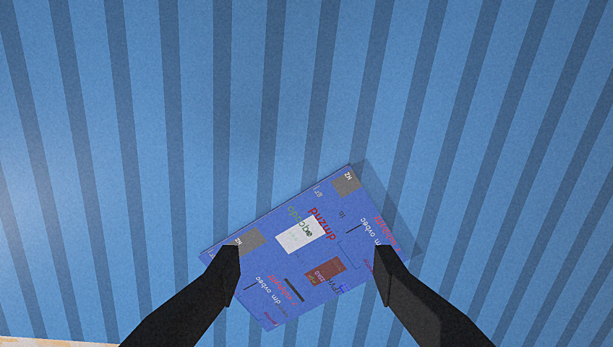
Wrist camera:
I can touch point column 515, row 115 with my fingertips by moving 23 centimetres to the right, 8 centimetres up and 15 centimetres forward.
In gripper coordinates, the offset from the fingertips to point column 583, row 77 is 29 centimetres to the right, 11 centimetres up and 15 centimetres forward.
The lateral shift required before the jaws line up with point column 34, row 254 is 35 centimetres to the left.
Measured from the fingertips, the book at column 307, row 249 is 17 centimetres away.
